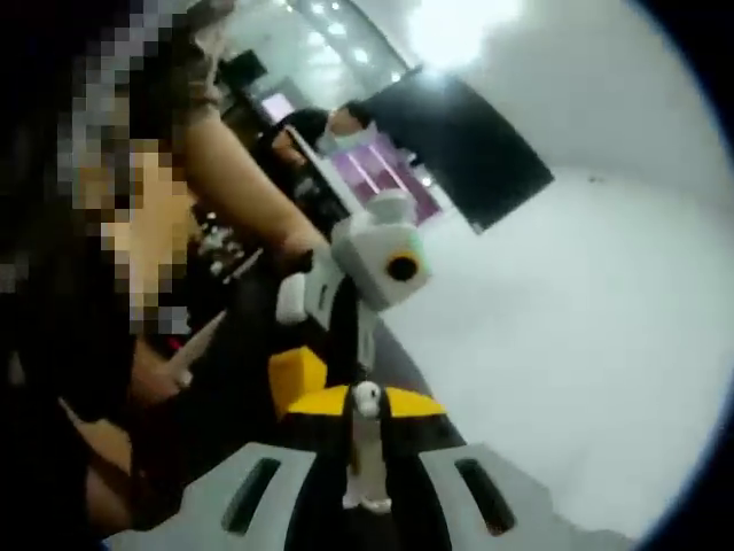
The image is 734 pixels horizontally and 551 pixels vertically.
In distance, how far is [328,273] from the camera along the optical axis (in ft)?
0.560

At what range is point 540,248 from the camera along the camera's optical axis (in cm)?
95.3

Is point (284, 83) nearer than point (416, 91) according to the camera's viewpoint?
No

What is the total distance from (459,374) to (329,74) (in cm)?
275.7

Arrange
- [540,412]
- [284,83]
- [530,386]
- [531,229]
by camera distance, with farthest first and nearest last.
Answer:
1. [284,83]
2. [531,229]
3. [530,386]
4. [540,412]

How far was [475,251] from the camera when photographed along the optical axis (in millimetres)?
1243

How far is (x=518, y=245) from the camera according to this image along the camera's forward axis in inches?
42.21

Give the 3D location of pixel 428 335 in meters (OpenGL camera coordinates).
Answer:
(0.263, -0.252, -1.000)

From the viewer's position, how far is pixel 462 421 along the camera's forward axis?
2.038 feet

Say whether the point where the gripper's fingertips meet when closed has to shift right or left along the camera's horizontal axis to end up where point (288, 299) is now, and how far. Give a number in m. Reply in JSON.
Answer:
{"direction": "left", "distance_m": 0.057}

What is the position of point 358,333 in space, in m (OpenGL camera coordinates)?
(-0.006, -0.042, -0.177)

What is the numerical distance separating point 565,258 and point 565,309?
28.9cm

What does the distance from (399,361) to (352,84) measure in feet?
8.678

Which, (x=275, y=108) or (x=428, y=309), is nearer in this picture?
(x=428, y=309)

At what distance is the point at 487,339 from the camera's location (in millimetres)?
804

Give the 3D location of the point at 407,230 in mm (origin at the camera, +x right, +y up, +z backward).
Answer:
(29, 33, -169)

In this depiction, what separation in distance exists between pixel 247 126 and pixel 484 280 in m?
2.075

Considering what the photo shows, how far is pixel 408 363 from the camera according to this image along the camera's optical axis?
0.706 meters

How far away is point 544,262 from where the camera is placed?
88.0cm

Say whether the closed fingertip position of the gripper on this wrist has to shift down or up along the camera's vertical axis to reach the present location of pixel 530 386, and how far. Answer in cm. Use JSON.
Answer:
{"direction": "down", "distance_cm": 28.1}

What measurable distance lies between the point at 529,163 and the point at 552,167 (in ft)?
4.729

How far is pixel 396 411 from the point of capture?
0.088 metres

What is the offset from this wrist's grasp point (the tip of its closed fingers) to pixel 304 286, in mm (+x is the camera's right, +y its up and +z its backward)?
(-48, 50, -11)

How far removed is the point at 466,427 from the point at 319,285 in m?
0.723

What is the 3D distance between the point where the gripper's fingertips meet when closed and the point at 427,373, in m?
0.821

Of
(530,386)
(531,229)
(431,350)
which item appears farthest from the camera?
(531,229)

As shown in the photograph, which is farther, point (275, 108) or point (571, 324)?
point (275, 108)
